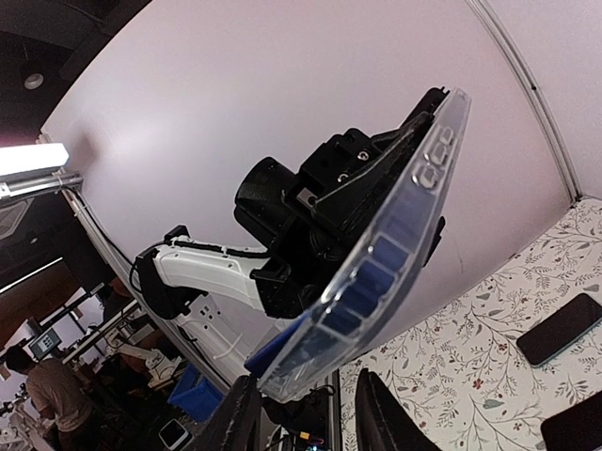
<question>What is the distance between the camera and the surface at <268, 310>? A rough figure will do.</question>
<answer>about 324 millimetres</answer>
<question>depth of the surface at <505, 119>
A rough figure will do.</question>
<answer>about 582 millimetres</answer>
<question>Work out how much farther the surface at <211, 49> lies from the camera than the surface at <466, 409> does. A rough figure will do.</question>
<answer>about 206 millimetres</answer>
<question>camera to the surface at <87, 303> distance pls
A rough figure will do.</question>
<answer>about 3174 millimetres</answer>
